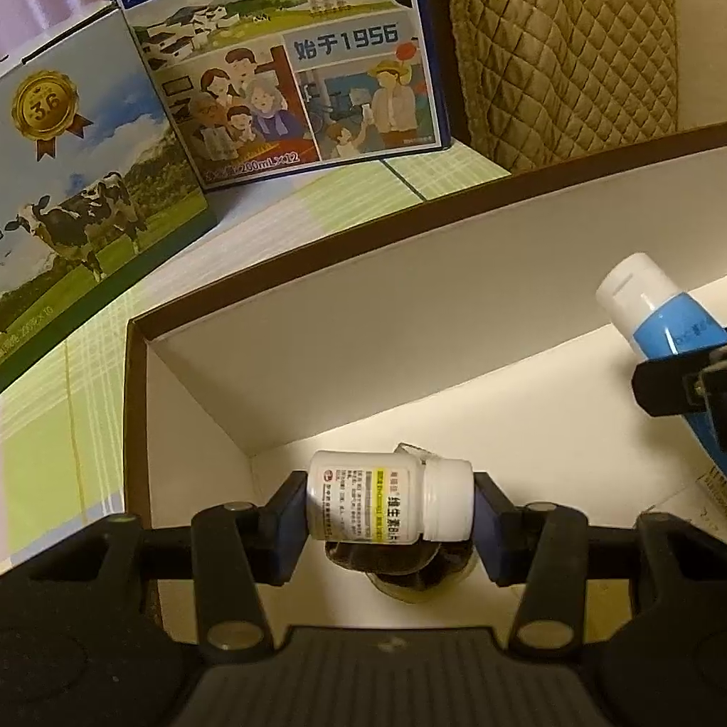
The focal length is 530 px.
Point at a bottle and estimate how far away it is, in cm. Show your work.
Position in the image: (412, 494)
Opposite edges: (388, 544), (391, 453)
Size in the image = sqrt((391 - 388)^2 + (544 - 453)^2) = 91 px
Physical size ≈ 2.5 cm
Distance = focal length * physical size / size in the image = 530 * 2.5 / 91 = 14.6 cm
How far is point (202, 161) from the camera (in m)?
0.418
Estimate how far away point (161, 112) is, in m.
0.322
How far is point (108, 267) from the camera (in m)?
0.364
